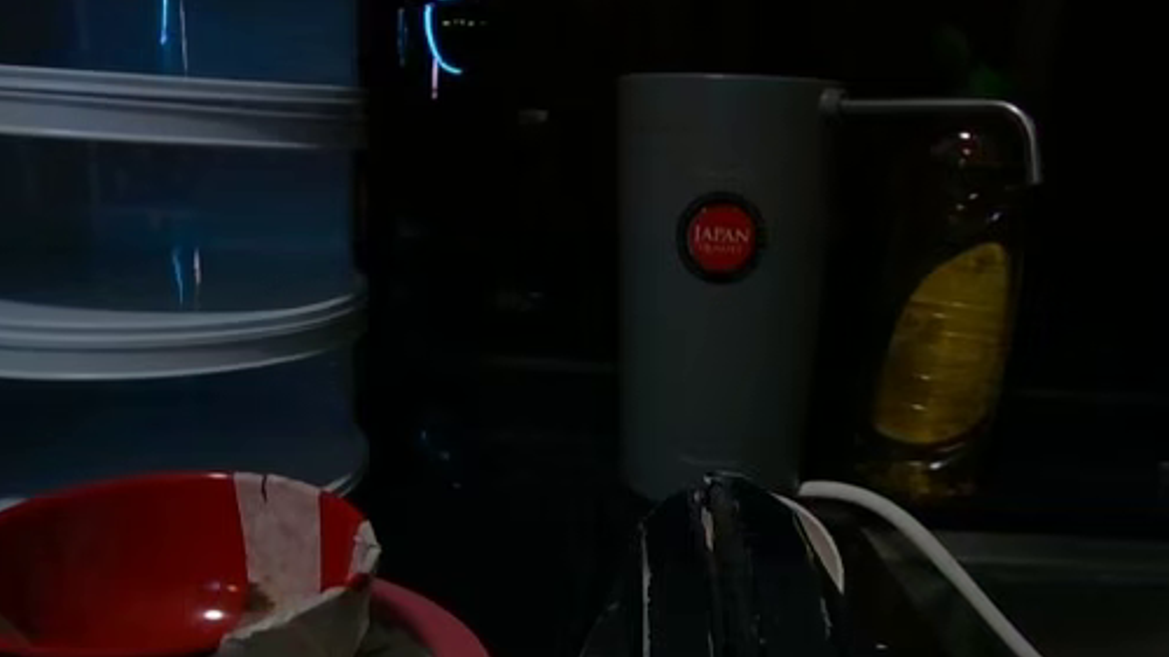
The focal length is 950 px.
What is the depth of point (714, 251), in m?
0.489
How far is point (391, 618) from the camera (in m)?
0.375
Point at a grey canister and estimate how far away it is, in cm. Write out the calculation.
Location: (723, 281)
Endpoints: (620, 286), (819, 286)
Apparent size = 819 - 620 = 199 px
Actual size ~ 10.9 cm
Distance from the camera = focal length * actual size / apparent size = 950 * 10.9 / 199 = 52.0 cm
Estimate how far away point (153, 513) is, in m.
0.341
